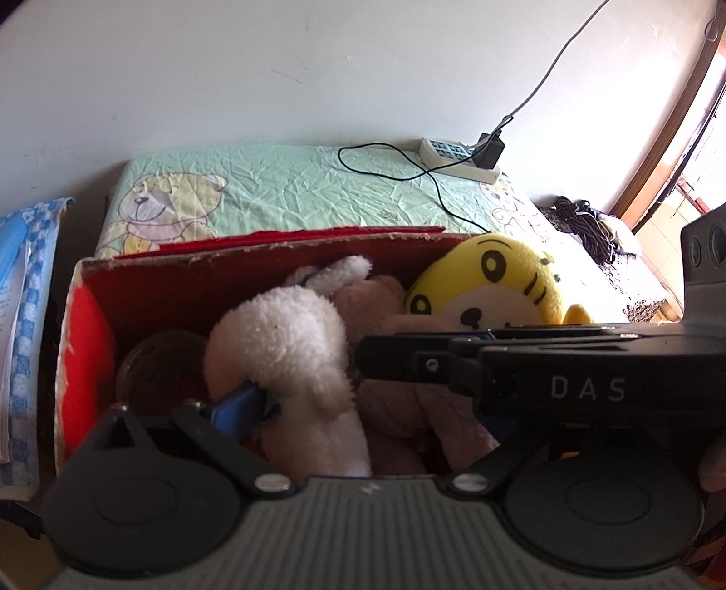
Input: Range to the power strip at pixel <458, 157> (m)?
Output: 0.620 m
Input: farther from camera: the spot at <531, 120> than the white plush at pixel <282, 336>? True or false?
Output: True
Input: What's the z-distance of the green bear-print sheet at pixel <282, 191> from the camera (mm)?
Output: 439 mm
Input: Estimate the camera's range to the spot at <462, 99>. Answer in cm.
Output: 58.9 cm
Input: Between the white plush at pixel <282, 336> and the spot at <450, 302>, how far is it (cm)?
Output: 10.6 cm
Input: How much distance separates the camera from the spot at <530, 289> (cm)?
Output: 18.2 cm
